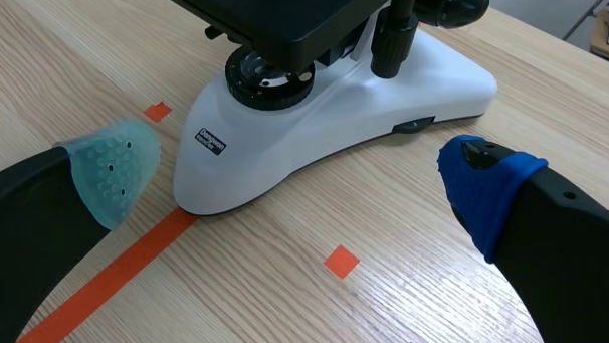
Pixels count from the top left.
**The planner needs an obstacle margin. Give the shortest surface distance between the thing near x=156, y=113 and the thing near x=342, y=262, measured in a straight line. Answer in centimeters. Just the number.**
20

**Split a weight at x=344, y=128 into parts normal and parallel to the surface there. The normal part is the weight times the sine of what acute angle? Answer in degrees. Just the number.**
7

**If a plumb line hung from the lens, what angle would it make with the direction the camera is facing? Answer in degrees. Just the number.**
32

